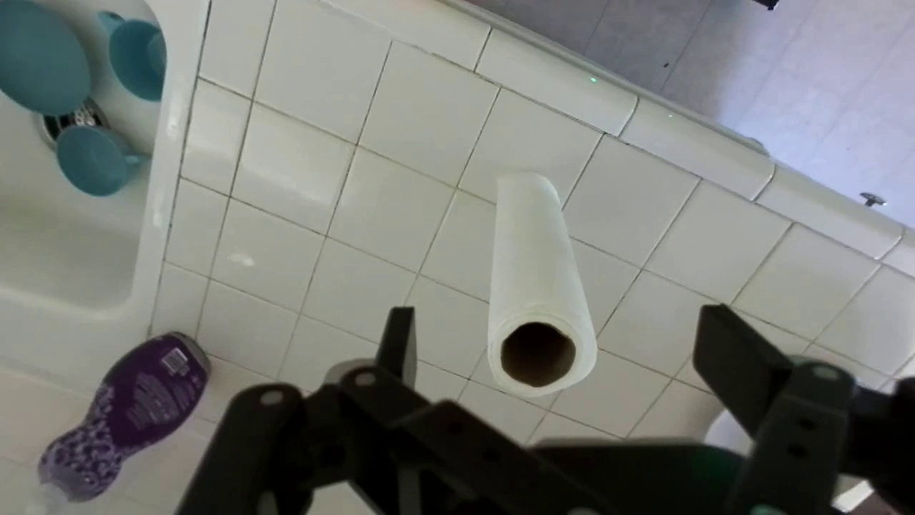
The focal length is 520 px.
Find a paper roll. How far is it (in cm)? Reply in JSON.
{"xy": [541, 352], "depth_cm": 32.8}
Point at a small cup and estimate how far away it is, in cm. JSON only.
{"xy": [100, 162], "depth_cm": 74.3}
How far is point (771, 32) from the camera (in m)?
1.282
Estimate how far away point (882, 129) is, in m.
1.351
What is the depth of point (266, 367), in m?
0.671
